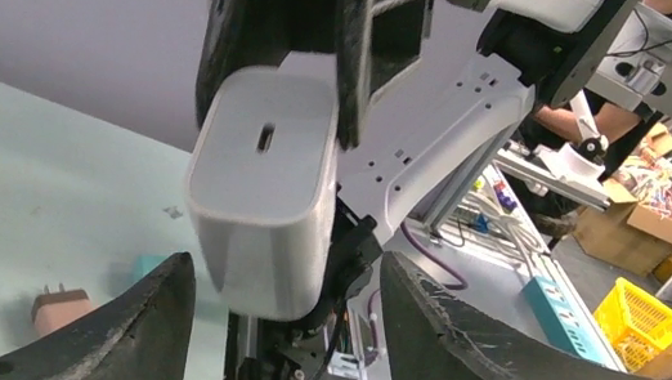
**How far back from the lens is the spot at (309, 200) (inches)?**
4.0 inches

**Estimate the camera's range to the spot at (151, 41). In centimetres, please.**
70.8 centimetres

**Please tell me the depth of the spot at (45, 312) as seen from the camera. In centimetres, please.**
41.4 centimetres

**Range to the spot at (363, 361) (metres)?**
0.578 metres

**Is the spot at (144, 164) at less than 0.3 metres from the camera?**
nope

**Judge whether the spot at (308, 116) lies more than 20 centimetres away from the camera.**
nope

